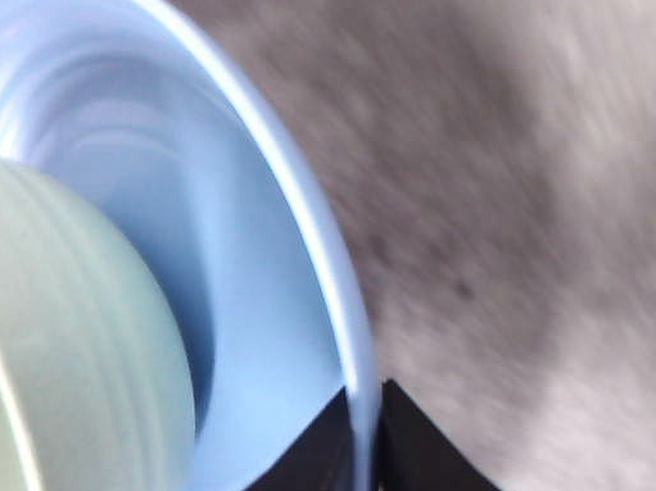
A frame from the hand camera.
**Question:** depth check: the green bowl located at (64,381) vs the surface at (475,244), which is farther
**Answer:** surface at (475,244)

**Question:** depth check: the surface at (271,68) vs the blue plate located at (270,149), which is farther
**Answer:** surface at (271,68)

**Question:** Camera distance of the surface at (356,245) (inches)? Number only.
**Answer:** 6.3

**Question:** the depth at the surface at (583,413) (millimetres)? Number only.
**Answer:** 130

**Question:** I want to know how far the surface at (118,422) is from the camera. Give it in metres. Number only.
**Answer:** 0.115

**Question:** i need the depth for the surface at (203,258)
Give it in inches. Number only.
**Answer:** 6.3

